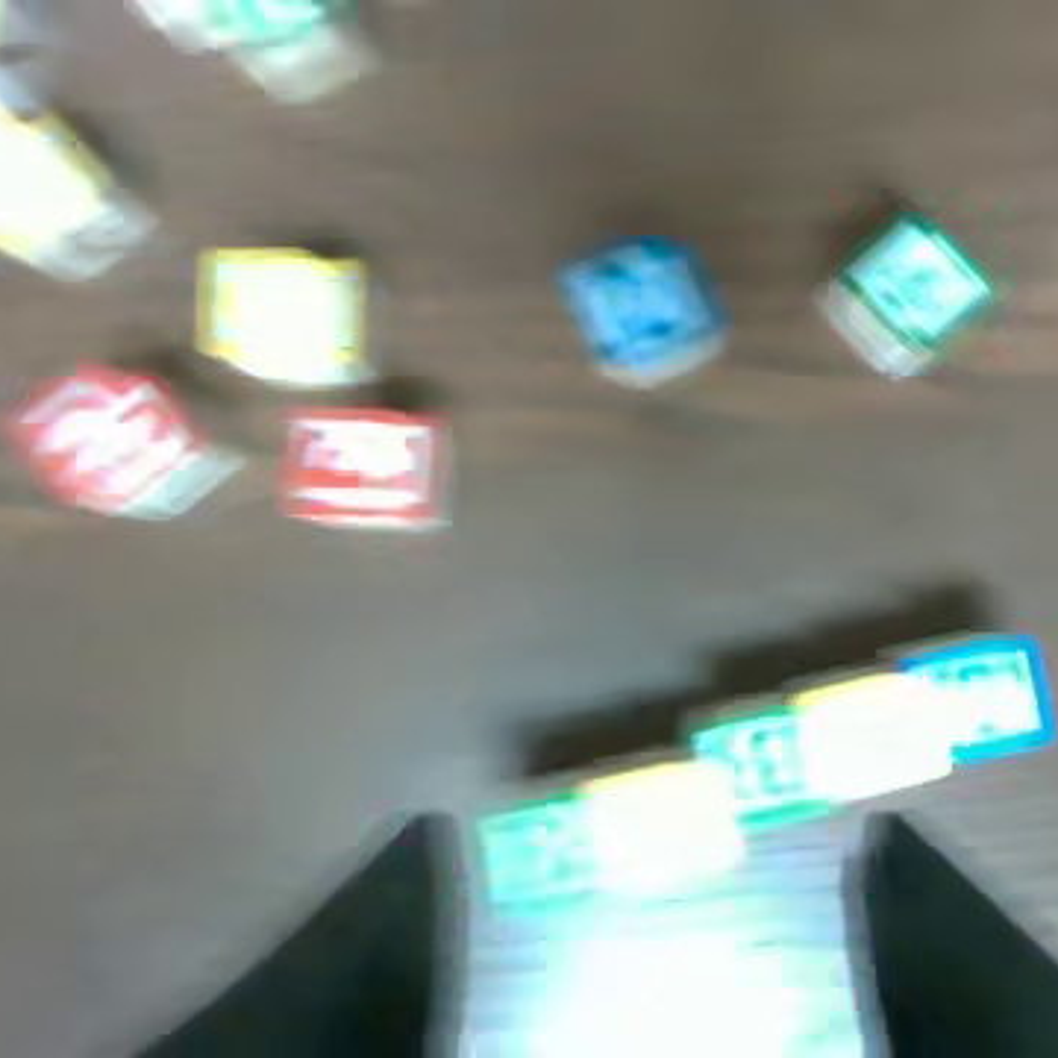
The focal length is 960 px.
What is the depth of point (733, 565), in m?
0.292
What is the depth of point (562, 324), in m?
0.296
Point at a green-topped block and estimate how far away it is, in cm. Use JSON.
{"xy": [906, 295], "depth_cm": 26.5}
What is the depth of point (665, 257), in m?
0.266
